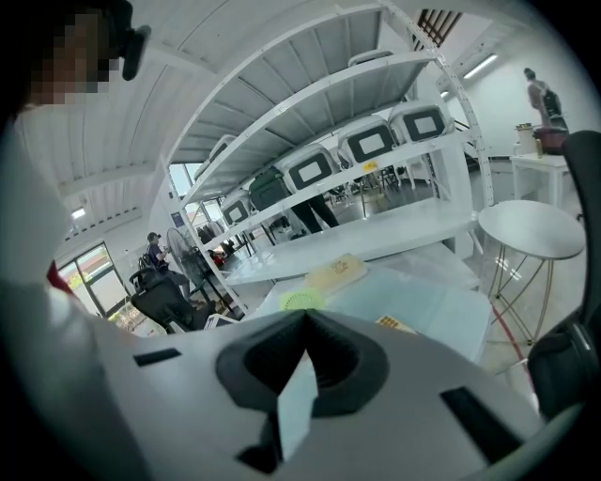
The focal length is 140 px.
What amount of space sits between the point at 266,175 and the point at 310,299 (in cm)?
85.7

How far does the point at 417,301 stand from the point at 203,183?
49.10 inches

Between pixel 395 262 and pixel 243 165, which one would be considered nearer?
pixel 395 262

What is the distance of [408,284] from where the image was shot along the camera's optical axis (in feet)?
1.181

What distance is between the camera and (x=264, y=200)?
3.143 ft

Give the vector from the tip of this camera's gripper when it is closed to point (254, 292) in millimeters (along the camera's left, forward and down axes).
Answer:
(832, 2035, 858)

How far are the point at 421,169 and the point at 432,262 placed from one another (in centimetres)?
326.1

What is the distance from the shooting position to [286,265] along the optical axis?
944mm

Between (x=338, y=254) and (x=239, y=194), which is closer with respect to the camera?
(x=338, y=254)

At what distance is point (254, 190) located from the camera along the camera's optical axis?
94.6cm

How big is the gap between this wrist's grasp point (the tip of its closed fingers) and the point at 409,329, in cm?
31.8

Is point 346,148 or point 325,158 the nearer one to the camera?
point 346,148

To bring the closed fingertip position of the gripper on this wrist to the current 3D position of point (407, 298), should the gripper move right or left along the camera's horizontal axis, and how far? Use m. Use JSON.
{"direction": "right", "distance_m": 0.286}

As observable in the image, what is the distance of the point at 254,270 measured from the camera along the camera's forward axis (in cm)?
111.9

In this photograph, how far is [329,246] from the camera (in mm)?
948

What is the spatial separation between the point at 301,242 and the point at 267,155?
80.3 centimetres

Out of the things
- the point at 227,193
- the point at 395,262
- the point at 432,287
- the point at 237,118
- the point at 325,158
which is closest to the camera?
the point at 432,287

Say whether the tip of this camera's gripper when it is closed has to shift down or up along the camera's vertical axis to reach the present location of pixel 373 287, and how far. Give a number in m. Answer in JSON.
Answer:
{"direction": "down", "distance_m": 0.113}

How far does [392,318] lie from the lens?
28.2 centimetres

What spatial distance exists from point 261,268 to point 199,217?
13.717 ft

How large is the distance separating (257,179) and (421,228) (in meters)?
1.068

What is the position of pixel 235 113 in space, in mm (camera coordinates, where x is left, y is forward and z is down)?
(566, 852, -997)

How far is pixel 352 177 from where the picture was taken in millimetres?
568

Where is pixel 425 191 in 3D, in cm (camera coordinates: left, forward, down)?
(-247.2, 231.2, -93.9)

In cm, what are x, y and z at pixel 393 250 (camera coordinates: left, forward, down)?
(-43.4, 62.8, 6.7)

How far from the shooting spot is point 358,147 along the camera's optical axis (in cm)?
64.9

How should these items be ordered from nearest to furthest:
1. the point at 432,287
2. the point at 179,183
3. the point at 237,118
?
the point at 432,287 → the point at 237,118 → the point at 179,183
